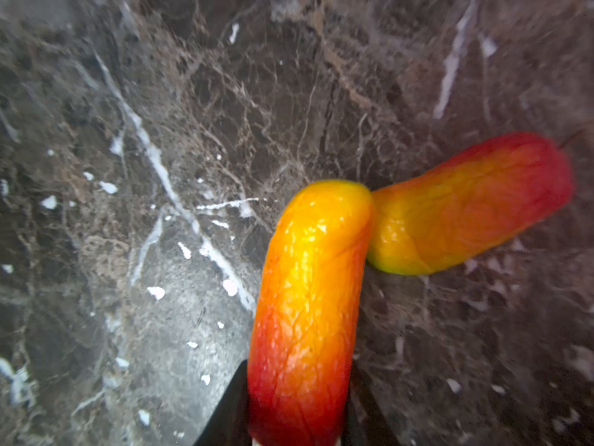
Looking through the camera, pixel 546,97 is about 12.3 centimeters away.
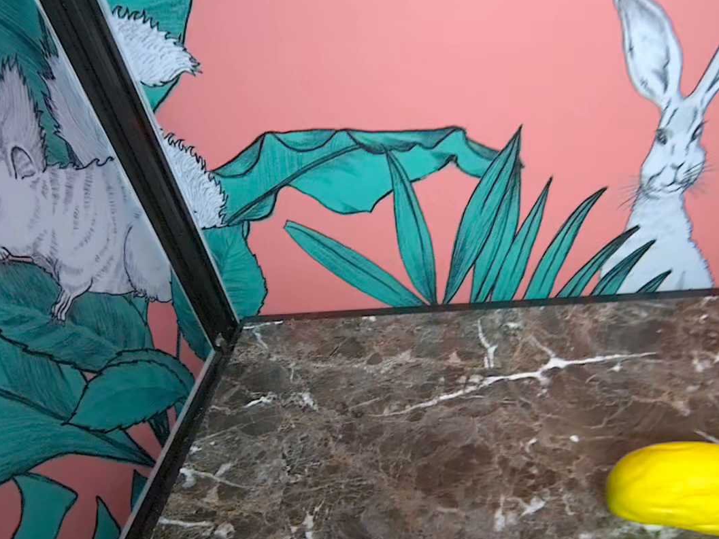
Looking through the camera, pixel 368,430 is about 42.0 centimeters away.
